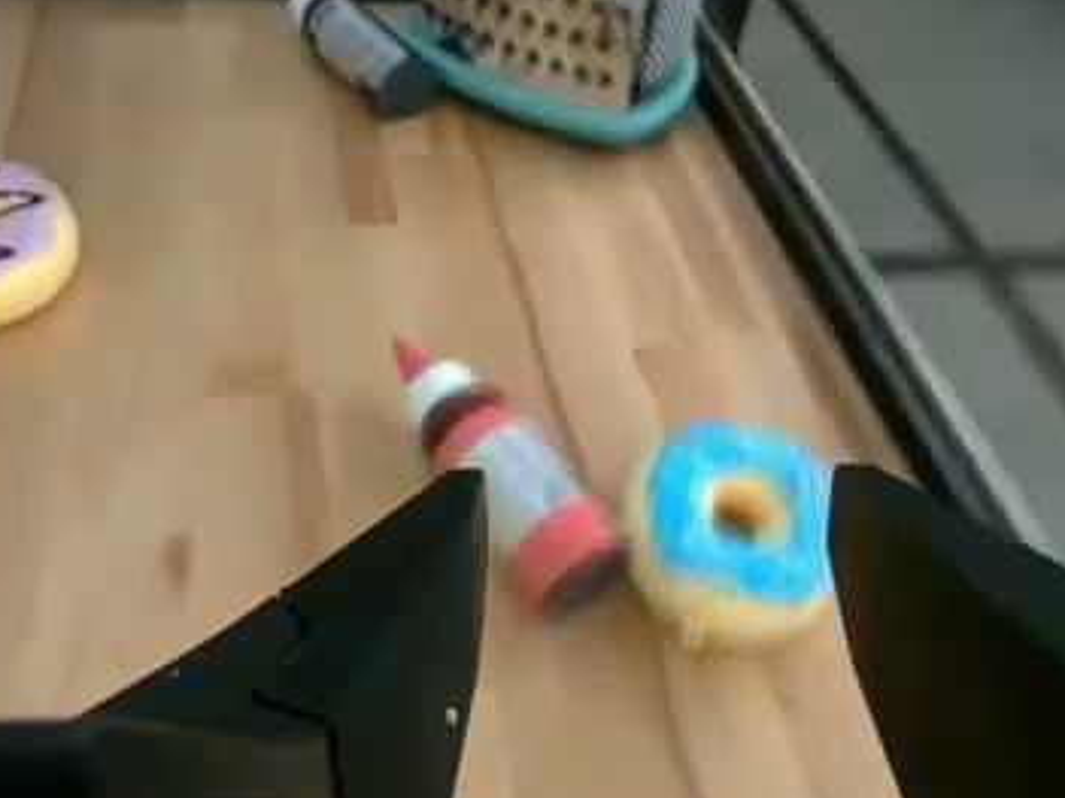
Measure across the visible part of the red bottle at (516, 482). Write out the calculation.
True size ≈ 10.0 cm
Edge pixels: (433, 362), (593, 594)
Size in the image = √((593 - 433)² + (594 - 362)²) = 282 px
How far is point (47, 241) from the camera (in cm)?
36.4
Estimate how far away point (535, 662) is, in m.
0.315
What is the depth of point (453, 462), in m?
0.332
